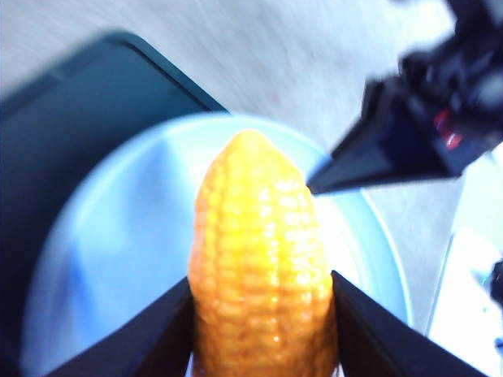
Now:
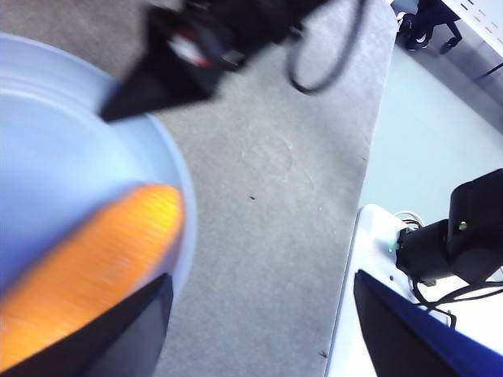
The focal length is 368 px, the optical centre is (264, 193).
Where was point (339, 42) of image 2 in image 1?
hidden
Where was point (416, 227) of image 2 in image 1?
out of view
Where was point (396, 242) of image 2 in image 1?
[491, 274]
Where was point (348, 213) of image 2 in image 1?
[440, 235]
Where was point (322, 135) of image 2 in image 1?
hidden
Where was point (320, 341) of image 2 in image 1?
hidden
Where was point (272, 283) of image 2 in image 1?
hidden
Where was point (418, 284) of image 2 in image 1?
out of view
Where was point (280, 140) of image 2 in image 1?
hidden
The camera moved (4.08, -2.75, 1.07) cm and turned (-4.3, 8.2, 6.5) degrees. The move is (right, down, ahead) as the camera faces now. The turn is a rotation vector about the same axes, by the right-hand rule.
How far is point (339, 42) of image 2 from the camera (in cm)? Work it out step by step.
In image 1: hidden, so can't triangulate
Estimated depth ~ 55.8 cm
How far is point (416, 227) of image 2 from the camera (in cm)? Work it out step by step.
In image 1: out of view, so can't triangulate
Estimated depth ~ 47.2 cm
